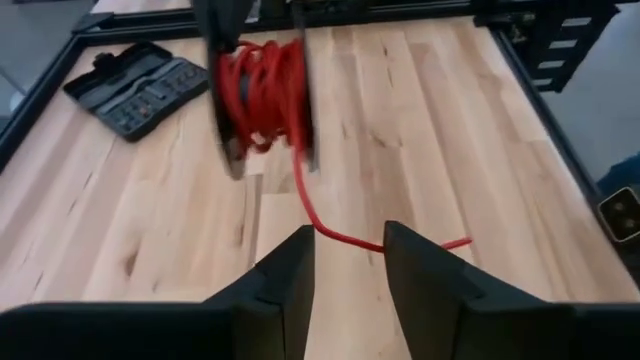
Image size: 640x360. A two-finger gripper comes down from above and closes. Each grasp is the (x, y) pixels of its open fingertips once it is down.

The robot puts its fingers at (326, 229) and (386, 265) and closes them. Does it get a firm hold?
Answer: Yes

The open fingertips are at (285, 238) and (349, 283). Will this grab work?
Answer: No

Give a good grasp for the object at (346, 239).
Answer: [[349, 256], [362, 234]]

